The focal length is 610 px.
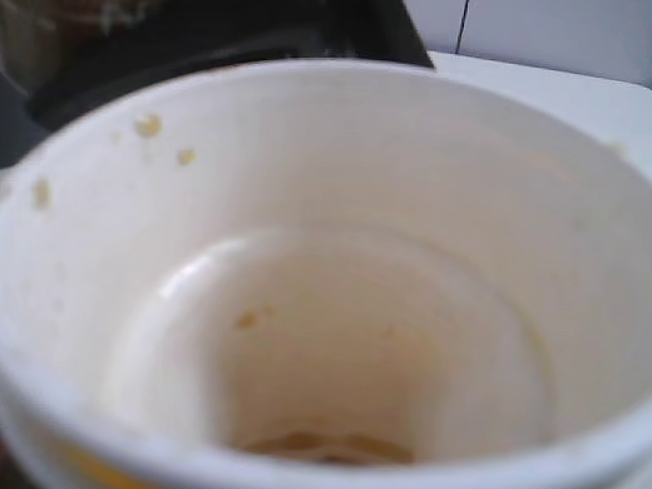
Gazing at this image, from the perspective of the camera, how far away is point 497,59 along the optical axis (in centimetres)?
63.4

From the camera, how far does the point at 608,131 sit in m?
0.53

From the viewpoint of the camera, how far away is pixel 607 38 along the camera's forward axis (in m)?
0.60

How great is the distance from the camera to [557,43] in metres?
0.61

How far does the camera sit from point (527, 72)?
615 millimetres

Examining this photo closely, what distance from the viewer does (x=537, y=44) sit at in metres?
0.62

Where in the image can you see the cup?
(334,312)

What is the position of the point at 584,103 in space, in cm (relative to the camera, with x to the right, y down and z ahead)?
(23.6, -12.9, 57.1)

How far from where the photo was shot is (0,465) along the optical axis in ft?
0.50

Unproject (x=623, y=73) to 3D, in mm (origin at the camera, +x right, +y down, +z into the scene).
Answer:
(293, -169, 619)

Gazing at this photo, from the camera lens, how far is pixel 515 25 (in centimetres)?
61.1
